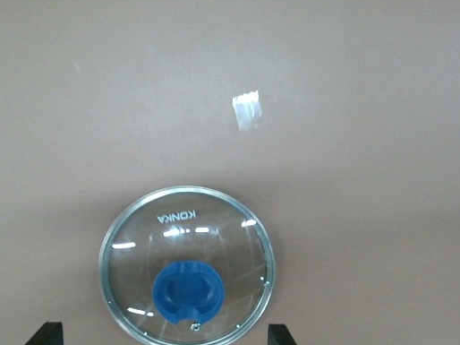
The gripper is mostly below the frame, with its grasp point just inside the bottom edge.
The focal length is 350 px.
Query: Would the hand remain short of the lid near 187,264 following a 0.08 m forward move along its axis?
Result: yes
